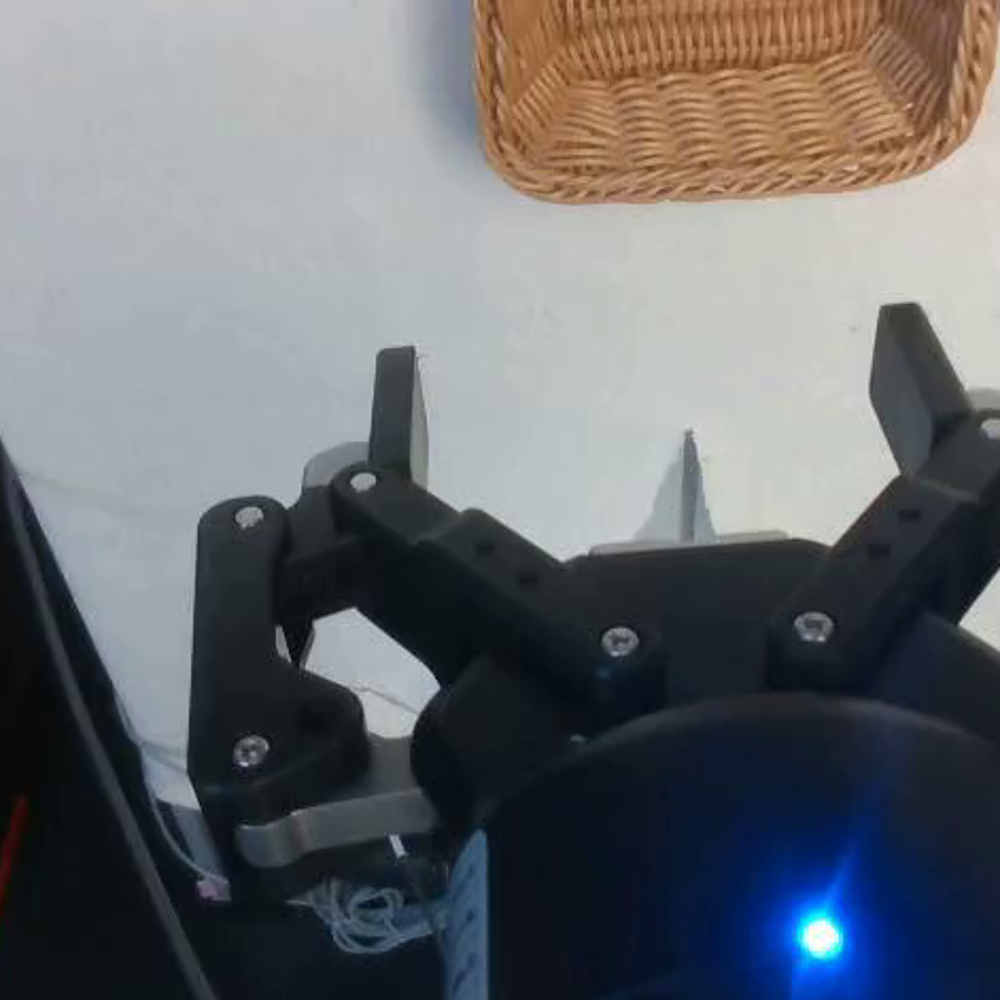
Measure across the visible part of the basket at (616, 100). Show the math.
Real span ≈ 19.0 cm
Edges: (478, 100), (981, 100)
Apparent span = 981 - 478 = 503 px
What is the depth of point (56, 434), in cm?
71.4
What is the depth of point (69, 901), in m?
1.189
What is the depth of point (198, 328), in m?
0.659
